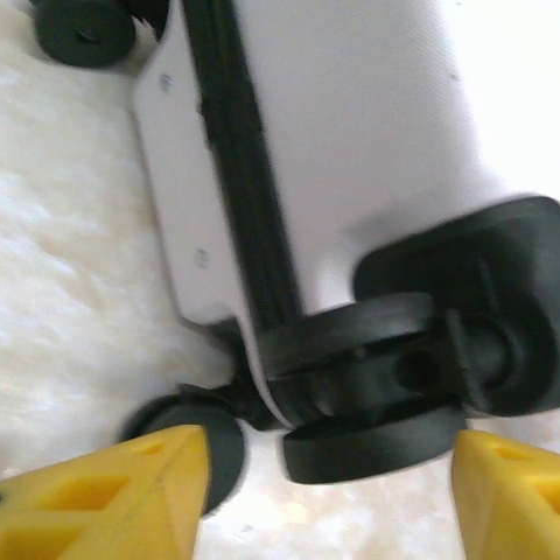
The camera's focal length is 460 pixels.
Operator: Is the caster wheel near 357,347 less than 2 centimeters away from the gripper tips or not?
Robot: No
